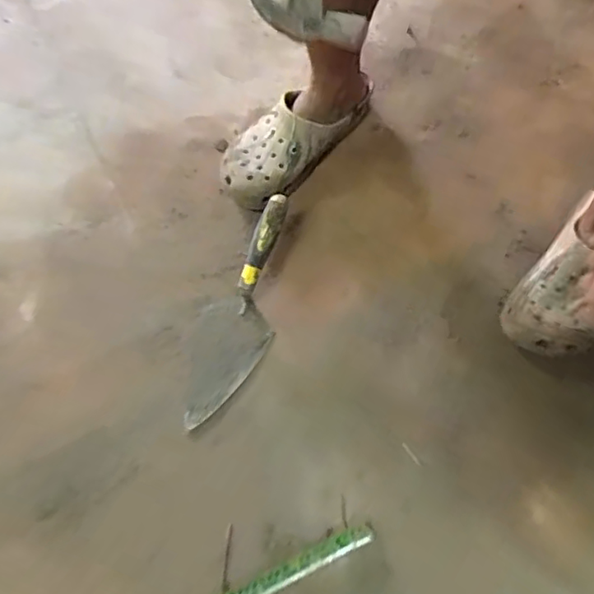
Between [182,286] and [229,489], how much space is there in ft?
0.982

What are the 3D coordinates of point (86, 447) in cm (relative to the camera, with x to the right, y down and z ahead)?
(-28.0, 20.0, 81.6)

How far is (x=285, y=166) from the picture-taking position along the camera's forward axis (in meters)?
0.930

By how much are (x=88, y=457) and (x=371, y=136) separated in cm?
63.6

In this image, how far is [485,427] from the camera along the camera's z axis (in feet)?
2.732

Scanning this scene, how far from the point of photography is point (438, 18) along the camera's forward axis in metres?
1.067

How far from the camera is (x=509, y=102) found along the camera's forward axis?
0.990 metres

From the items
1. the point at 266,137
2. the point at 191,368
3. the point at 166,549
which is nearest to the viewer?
the point at 166,549

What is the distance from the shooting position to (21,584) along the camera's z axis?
2.447 ft

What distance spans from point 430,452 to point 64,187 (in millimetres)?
700

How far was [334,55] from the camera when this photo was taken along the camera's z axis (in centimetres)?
88.1

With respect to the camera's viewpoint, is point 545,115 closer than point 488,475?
No

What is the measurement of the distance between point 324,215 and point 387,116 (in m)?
0.208

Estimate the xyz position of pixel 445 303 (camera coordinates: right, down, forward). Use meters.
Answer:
(0.211, 0.010, 0.869)

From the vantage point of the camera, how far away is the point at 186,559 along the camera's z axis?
77.4cm

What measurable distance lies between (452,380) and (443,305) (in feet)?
0.346

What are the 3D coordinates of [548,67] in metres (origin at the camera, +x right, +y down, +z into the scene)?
(0.412, -0.375, 1.004)

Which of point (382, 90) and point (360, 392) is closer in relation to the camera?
point (360, 392)

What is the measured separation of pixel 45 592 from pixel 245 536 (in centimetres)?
24.9

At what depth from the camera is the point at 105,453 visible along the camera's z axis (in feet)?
2.679

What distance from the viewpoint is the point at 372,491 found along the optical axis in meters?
0.803

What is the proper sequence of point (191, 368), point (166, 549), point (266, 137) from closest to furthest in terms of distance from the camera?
point (166, 549) → point (191, 368) → point (266, 137)

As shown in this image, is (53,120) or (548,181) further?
(53,120)
